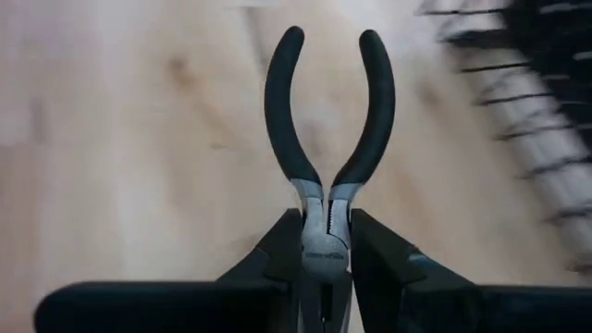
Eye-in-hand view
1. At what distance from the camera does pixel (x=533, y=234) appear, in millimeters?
Roughly 216 mm.
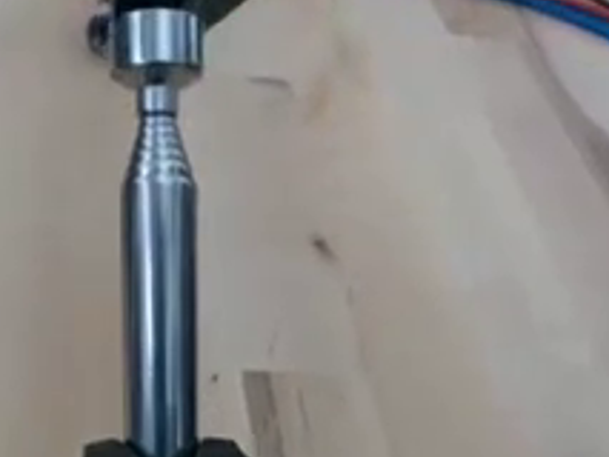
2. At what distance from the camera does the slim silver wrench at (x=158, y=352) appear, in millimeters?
Roughly 99 mm.
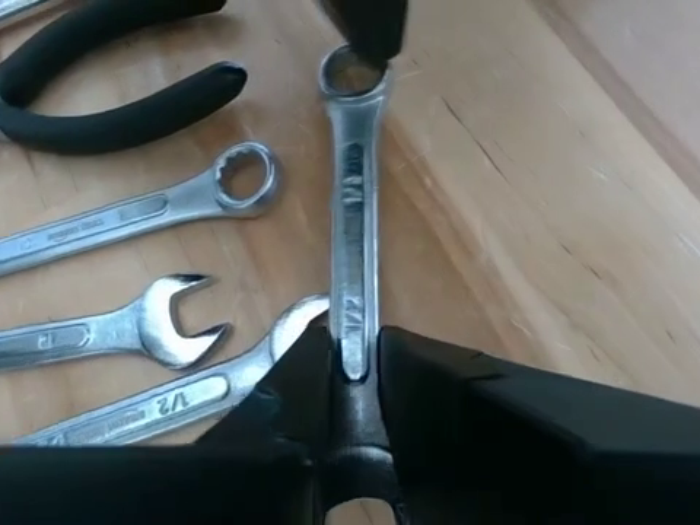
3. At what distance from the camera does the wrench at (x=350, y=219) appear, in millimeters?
Roughly 114 mm.
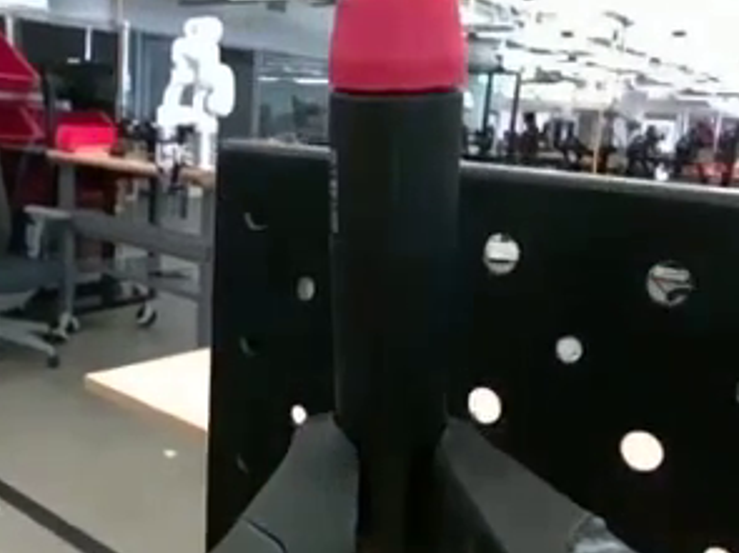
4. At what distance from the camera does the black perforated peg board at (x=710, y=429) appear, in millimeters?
Roughly 120 mm.
